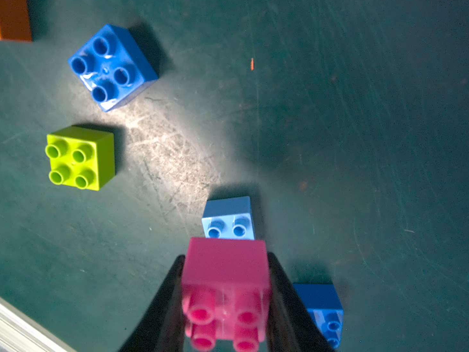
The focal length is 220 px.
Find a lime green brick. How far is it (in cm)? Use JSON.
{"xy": [80, 151], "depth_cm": 13.0}
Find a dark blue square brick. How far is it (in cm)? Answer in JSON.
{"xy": [110, 65], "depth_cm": 11.6}
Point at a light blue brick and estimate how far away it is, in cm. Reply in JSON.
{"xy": [228, 217], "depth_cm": 13.4}
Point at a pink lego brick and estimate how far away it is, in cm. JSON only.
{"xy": [226, 274], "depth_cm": 7.5}
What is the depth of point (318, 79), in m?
0.125
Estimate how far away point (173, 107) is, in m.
0.138
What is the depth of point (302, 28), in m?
0.118
